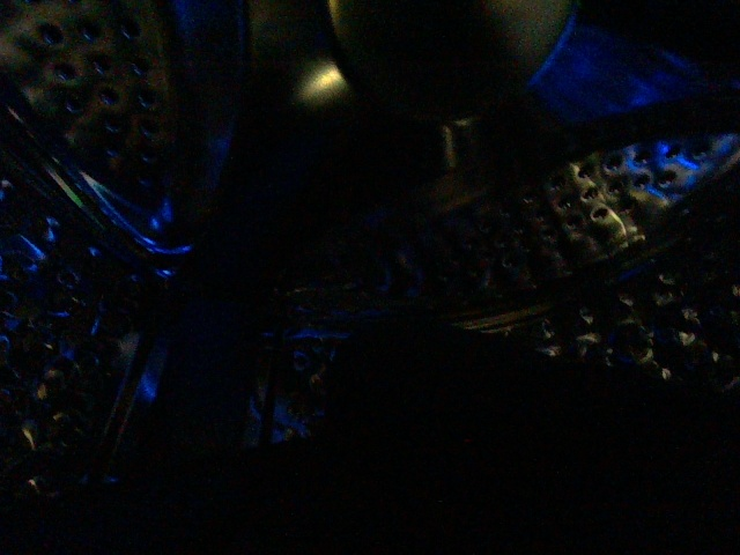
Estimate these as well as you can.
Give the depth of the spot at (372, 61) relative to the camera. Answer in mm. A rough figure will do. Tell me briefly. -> Its depth is about 200 mm.
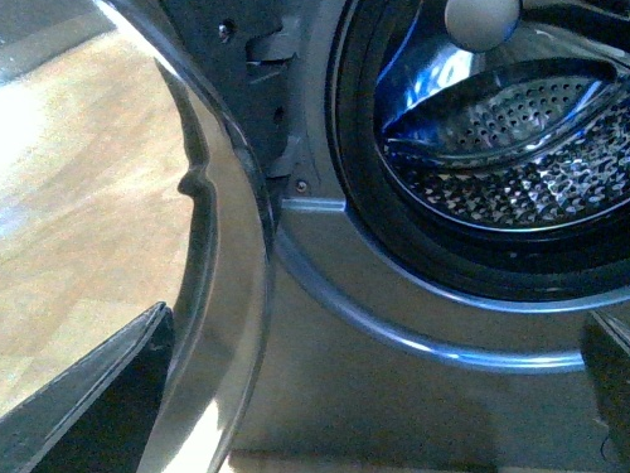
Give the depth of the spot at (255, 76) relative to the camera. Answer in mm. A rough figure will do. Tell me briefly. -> Its depth is about 301 mm.
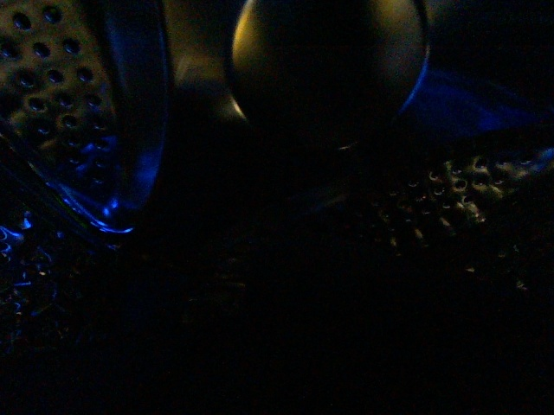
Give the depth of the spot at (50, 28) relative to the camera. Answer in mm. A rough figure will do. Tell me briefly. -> Its depth is about 208 mm.
